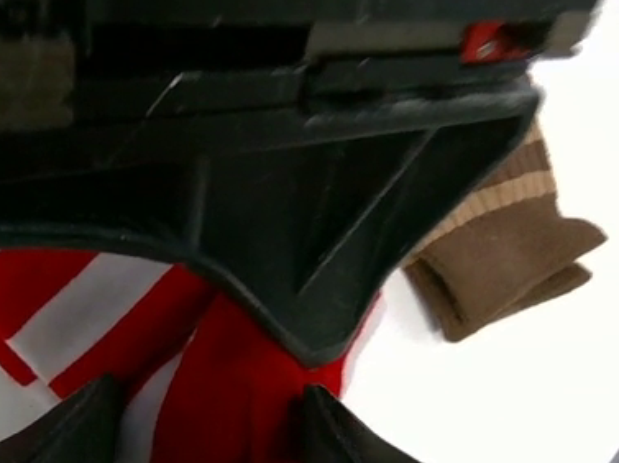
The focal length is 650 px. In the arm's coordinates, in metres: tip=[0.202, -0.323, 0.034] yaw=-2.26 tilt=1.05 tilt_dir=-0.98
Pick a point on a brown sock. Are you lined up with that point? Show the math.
Brown sock: at (503, 256)
Where the gripper would land if it went straight down: (206, 395)
Gap right in the picture ≈ 0.105 m
Gap up in the picture ≈ 0.044 m
Picture right, in the arm's axes = (cos(yaw), sin(yaw)) = (cos(-2.26), sin(-2.26)) = (-0.636, -0.772)
Picture up, in the arm's axes = (-sin(yaw), cos(yaw)) = (0.772, -0.636)
Move = gap right · picture right + gap up · picture up = 0.105 · (-0.636, -0.772) + 0.044 · (0.772, -0.636) = (-0.033, -0.109) m
Goal = tip + move = (0.202, -0.323) + (-0.033, -0.109) = (0.169, -0.432) m
Distance to move = √((-0.033)² + (-0.109)²) = 0.114 m
Lined up (within 0.02 m)? 0.114 ≥ 0.02, so no
